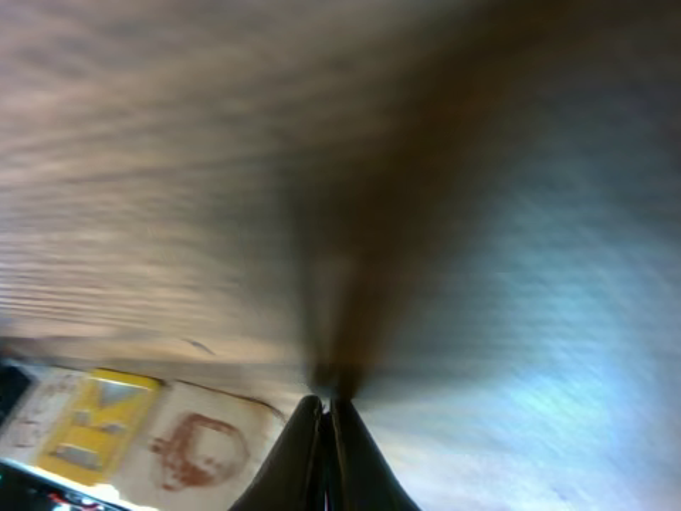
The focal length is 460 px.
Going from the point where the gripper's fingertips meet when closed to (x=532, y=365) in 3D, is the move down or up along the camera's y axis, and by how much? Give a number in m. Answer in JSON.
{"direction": "up", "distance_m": 0.019}

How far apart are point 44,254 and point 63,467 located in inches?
2.71

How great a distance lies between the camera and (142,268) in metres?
0.07

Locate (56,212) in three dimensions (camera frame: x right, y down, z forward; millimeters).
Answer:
(-44, -7, 69)

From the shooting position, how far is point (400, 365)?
0.246 feet

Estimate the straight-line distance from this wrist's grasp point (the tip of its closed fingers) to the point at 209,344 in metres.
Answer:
0.03

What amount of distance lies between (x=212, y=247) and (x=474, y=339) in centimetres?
3.8

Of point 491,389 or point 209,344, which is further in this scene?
point 209,344

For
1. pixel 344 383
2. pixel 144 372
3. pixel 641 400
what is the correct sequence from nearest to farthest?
1. pixel 641 400
2. pixel 344 383
3. pixel 144 372

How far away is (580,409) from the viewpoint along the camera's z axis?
68mm

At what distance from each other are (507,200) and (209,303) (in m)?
0.05

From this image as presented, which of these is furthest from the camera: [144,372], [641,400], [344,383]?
[144,372]

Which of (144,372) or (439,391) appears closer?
(439,391)

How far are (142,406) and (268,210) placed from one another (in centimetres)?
9.2

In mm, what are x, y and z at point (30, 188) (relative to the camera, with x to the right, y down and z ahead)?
(-45, -10, 65)

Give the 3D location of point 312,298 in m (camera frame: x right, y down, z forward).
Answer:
(-0.004, 0.006, 0.066)

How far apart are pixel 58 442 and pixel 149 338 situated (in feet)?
0.18

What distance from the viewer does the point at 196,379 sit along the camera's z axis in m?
0.12

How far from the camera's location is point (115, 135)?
51mm

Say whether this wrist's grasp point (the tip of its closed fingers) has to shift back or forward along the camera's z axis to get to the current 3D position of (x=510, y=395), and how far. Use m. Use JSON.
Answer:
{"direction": "back", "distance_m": 0.023}

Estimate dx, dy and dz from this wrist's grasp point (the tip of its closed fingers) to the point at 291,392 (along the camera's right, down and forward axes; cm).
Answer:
(-0.7, -0.4, 0.6)

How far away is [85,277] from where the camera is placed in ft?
0.28

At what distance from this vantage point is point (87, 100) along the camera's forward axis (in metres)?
0.05

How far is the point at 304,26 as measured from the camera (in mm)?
34

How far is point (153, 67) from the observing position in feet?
0.14

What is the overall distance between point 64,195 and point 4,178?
10 millimetres

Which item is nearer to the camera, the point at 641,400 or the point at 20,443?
the point at 641,400
